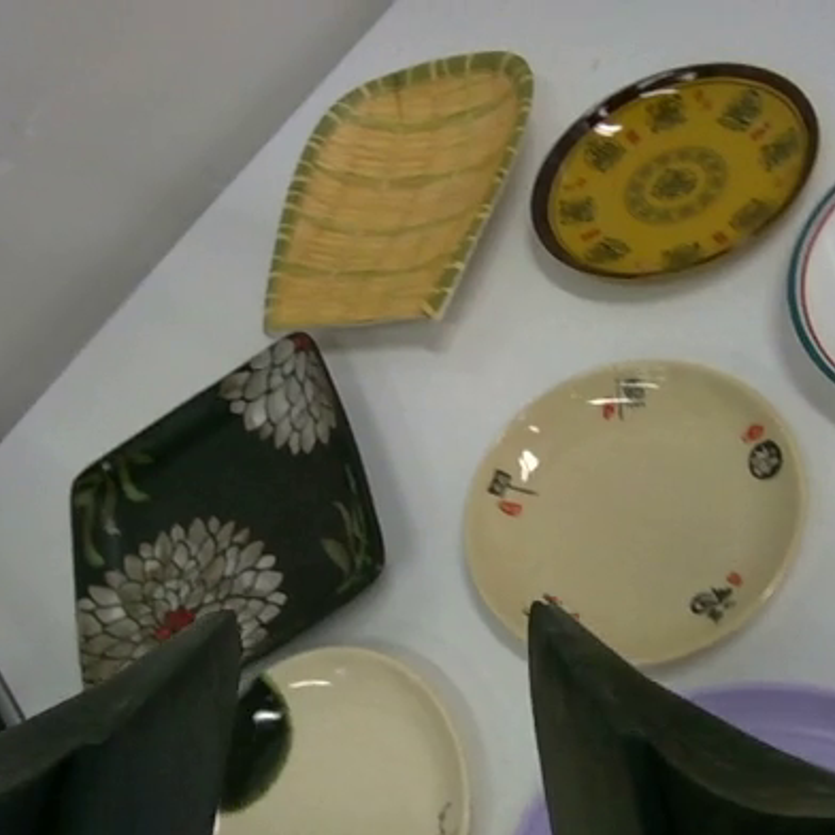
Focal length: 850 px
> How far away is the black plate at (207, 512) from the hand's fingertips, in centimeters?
36 centimeters
